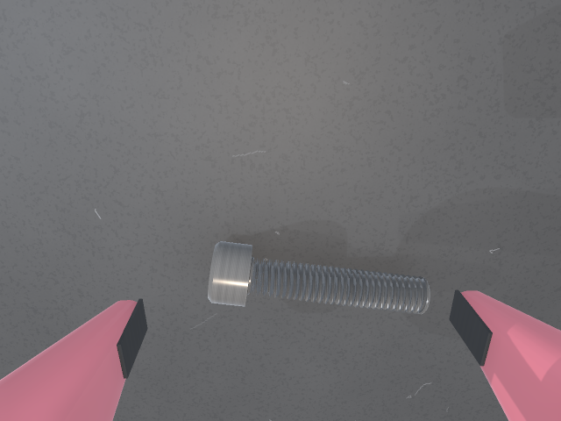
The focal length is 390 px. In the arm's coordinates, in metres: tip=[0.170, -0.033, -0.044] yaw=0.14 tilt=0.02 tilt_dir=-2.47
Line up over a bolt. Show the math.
Bolt: pixel (310, 282)
Spot straight below the gripper: (292, 233)
Gap right in the image ≈ 0.006 m
Gap up in the image ≈ -0.012 m
Image right, in the arm's axes = (cos(yaw), sin(yaw)) = (cos(0.14), sin(0.14)) = (0.990, 0.140)
Image up, in the arm's axes = (-sin(yaw), cos(yaw)) = (-0.140, 0.990)
Move = gap right × image right + gap up × image up = 0.006 × (0.990, 0.140) + (-0.012) × (-0.140, 0.990) = (0.008, -0.011) m
Target = tip + move = (0.170, -0.033) + (0.008, -0.011) = (0.178, -0.044) m
Distance to move = √(0.008² + (-0.011)²) = 0.014 m
Already lined up (within 0.02 m)? 0.014 < 0.02, so yes
